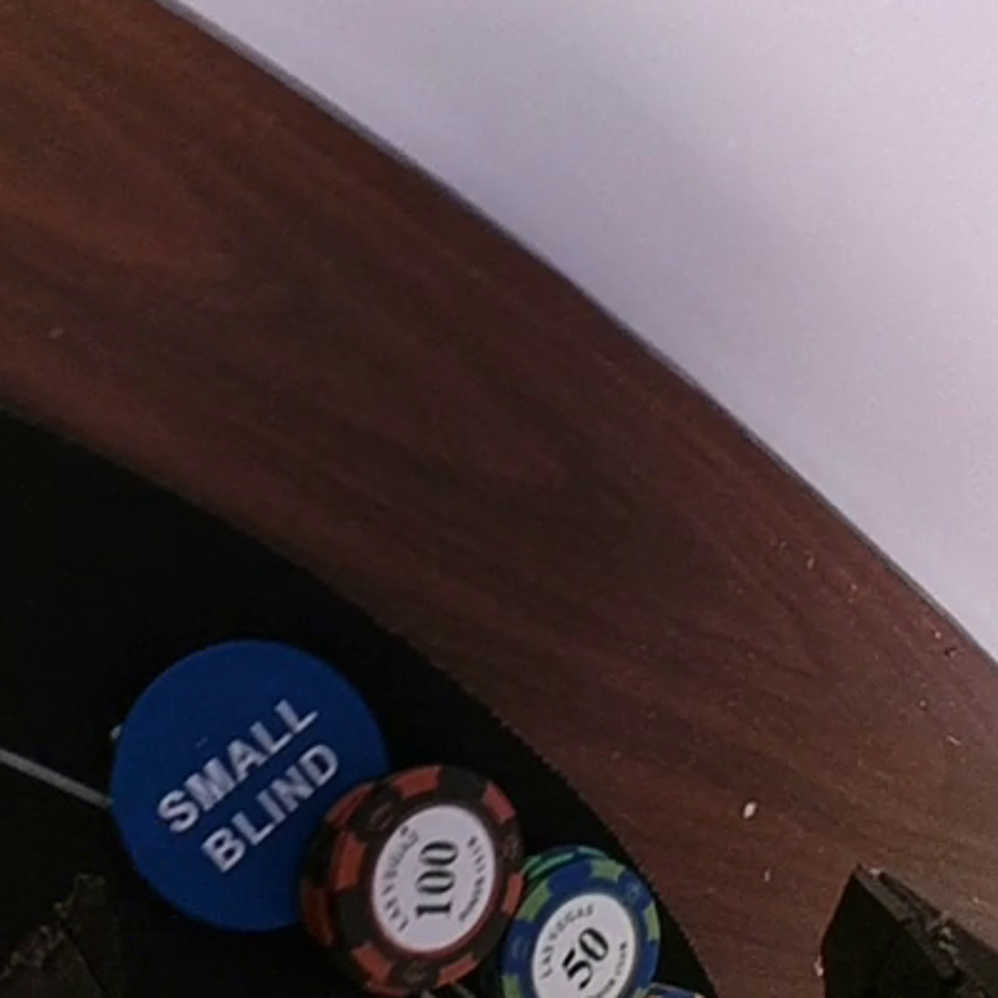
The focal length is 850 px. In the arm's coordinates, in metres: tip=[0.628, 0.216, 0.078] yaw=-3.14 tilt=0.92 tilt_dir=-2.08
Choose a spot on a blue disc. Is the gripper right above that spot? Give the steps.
Blue disc: at (248, 734)
Going straight down, the gripper lands at: (355, 908)
Offset right in the image ~ -0.015 m
Offset up in the image ~ 0.028 m
Image right, in the arm's axes = (cos(yaw), sin(yaw)) = (cos(-3.14), sin(-3.14)) = (-1.000, -0.002)
Image up, in the arm's axes = (-sin(yaw), cos(yaw)) = (0.002, -1.000)
Move = offset right * image right + offset up * image up = -0.015 * (-1.000, -0.002) + 0.028 * (0.002, -1.000) = (0.015, -0.028) m
Goal = tip + move = (0.628, 0.216) + (0.015, -0.028) = (0.643, 0.188) m
Distance to move = sqrt(0.015**2 + (-0.028)**2) = 0.032 m
Lined up (within 0.02 m)? 0.032 >= 0.02, so no
